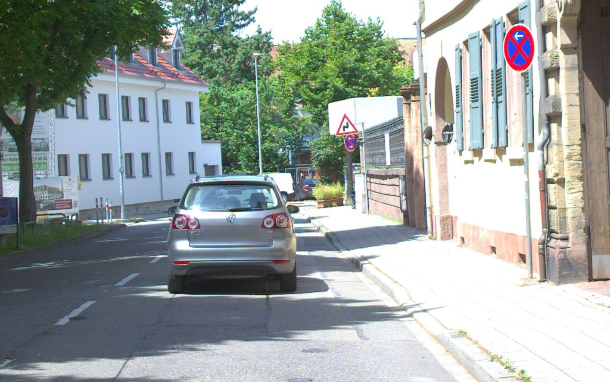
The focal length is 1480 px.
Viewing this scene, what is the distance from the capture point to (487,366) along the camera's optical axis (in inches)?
454

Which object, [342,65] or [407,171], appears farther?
[342,65]

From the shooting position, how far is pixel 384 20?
73857 millimetres

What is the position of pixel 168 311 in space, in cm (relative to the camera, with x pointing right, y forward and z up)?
(-163, 1754, -142)

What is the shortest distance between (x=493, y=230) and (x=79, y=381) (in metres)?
13.9

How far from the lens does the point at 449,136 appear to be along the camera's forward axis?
30477mm

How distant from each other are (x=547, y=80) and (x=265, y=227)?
4.05 m

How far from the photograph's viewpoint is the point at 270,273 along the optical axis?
18.9 metres

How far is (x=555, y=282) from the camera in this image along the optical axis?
704 inches

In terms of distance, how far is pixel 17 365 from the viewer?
1258 centimetres

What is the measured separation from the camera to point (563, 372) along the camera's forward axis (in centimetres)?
1079

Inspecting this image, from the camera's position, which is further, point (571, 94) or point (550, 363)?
point (571, 94)

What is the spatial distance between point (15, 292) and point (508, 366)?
1304 centimetres

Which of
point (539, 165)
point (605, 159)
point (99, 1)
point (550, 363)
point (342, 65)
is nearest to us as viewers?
point (550, 363)

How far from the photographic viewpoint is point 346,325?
15888mm

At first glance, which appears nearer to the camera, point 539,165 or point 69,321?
point 69,321

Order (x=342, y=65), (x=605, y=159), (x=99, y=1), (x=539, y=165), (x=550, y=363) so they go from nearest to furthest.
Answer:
(x=550, y=363) → (x=605, y=159) → (x=539, y=165) → (x=99, y=1) → (x=342, y=65)

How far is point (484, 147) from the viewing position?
2458cm

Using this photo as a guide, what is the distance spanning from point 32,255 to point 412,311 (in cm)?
1790

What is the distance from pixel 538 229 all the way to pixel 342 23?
5540 centimetres

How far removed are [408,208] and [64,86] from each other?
562 inches

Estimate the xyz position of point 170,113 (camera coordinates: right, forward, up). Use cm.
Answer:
(-714, 7865, 410)

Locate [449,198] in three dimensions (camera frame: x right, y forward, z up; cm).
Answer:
(303, 3107, -16)
